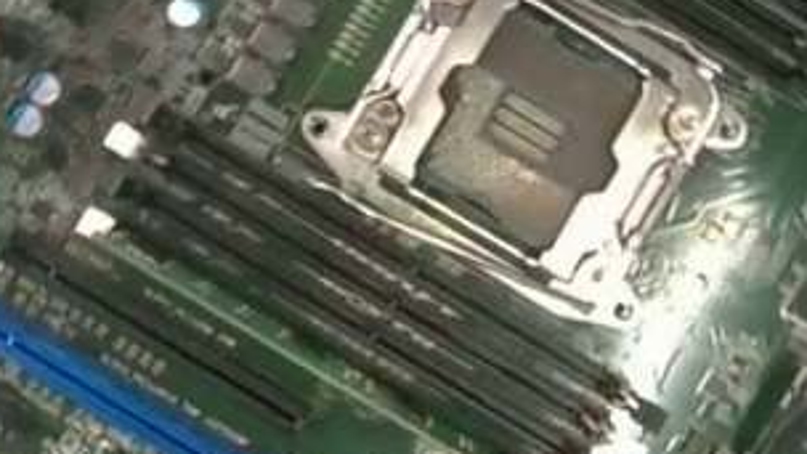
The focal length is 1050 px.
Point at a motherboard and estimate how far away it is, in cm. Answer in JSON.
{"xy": [372, 110], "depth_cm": 27.5}
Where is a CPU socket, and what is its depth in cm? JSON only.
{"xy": [526, 131], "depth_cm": 27.7}
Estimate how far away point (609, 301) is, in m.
0.275
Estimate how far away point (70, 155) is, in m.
0.276
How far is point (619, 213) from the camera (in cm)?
27.5
